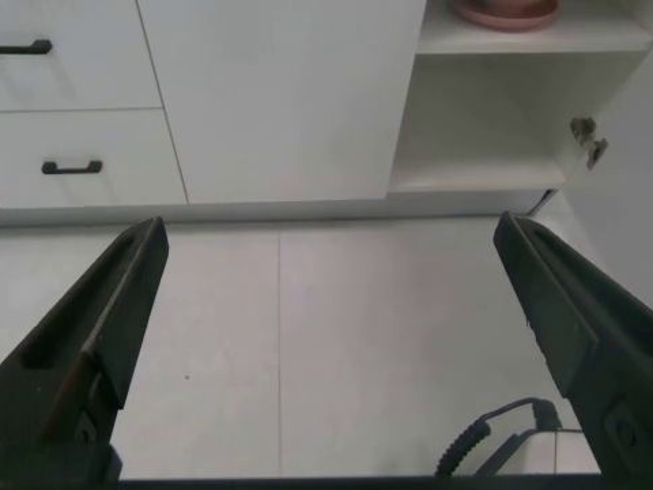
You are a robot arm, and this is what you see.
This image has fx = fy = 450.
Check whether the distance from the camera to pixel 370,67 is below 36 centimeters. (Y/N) N.
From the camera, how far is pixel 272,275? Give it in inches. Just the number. 34
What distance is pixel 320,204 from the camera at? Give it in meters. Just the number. 0.92
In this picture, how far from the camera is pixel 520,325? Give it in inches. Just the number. 33
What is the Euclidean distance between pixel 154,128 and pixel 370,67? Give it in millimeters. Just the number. 350
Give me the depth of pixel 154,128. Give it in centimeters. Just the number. 69
